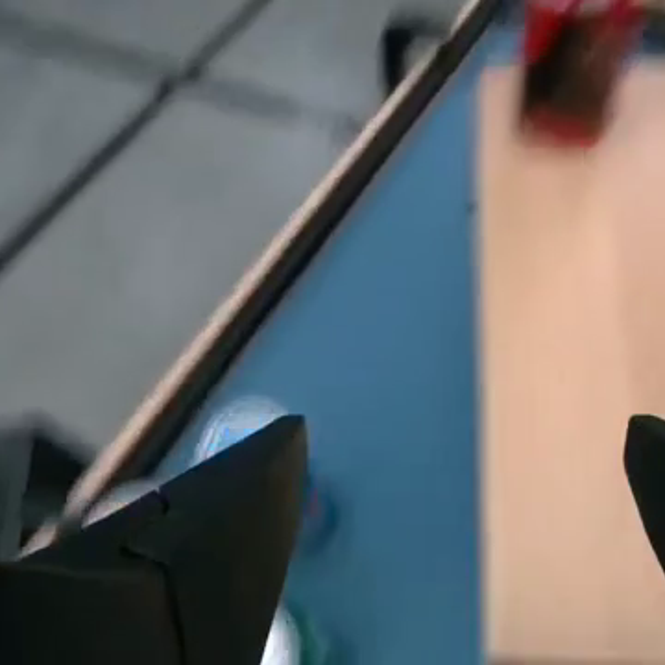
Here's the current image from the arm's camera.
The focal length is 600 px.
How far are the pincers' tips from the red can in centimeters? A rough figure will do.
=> 30 cm.
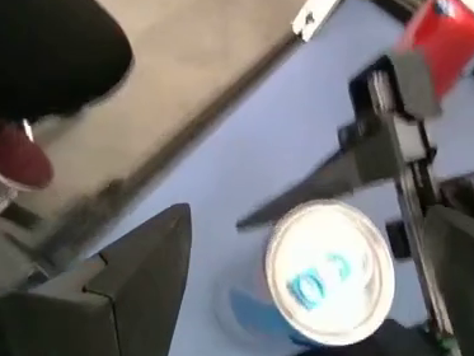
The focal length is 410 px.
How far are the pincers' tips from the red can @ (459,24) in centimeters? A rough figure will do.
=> 25 cm.
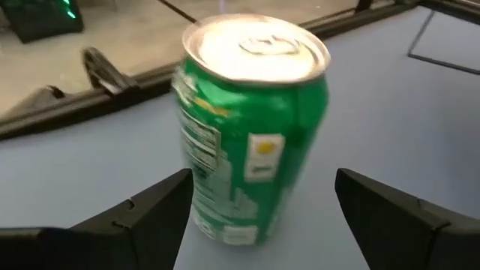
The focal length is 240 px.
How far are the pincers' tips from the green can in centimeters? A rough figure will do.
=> 5 cm.
